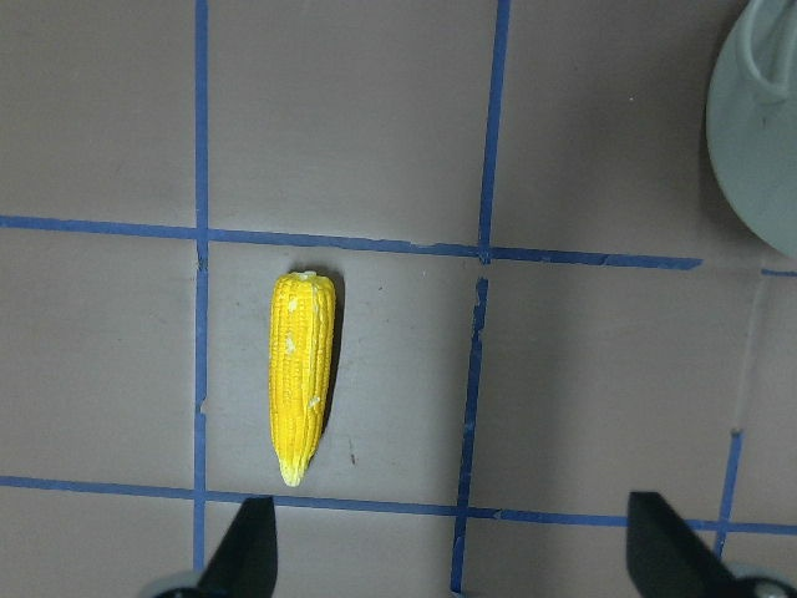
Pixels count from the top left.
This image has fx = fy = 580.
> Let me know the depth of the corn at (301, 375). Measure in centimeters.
Roughly 44.9 centimeters.
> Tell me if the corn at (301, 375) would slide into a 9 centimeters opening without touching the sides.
Yes.
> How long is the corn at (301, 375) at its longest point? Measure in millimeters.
Roughly 178 millimeters.
